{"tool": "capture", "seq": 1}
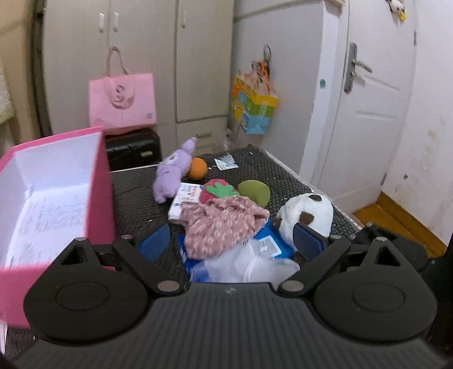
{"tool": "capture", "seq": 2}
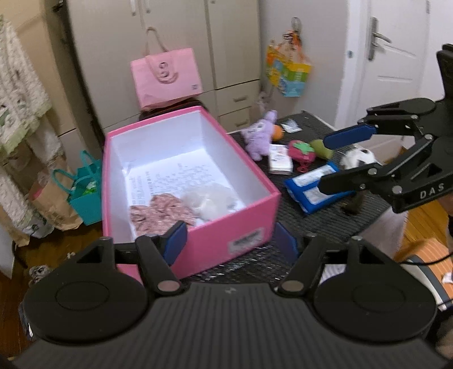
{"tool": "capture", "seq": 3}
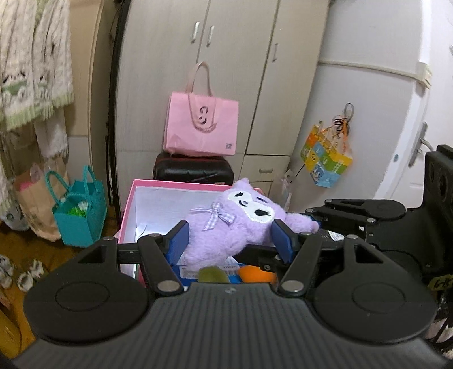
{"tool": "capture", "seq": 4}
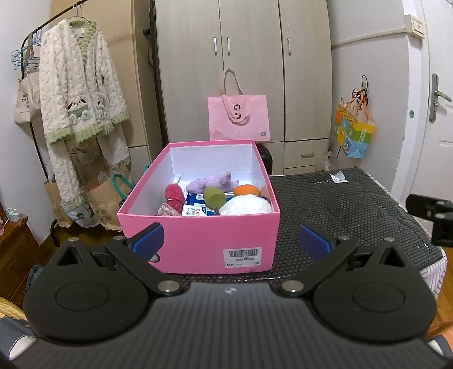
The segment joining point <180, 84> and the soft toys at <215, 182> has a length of 850 millimeters.
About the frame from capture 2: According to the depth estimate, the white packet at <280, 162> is 420 millimeters from the camera.
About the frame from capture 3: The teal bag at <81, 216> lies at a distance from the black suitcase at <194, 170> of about 519 millimeters.
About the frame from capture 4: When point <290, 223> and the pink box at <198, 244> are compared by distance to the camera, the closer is the pink box at <198, 244>.
